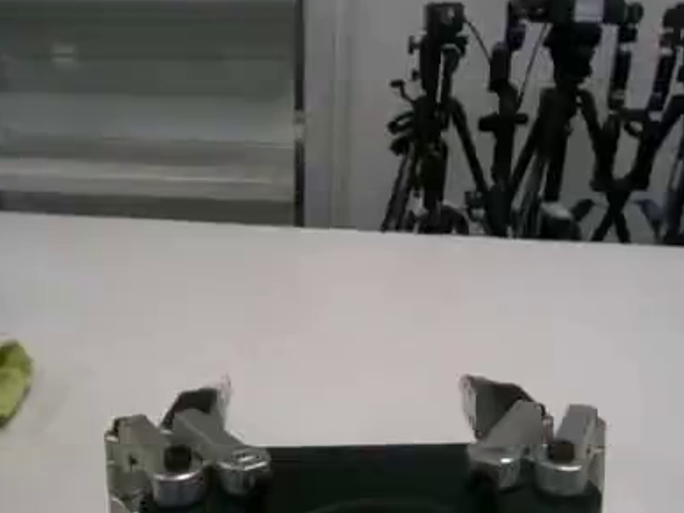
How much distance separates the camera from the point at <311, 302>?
485mm.
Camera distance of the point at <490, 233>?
1237mm.
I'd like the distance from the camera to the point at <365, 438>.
319mm.
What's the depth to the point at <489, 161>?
1409mm.
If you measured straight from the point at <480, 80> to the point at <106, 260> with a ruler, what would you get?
1223mm.
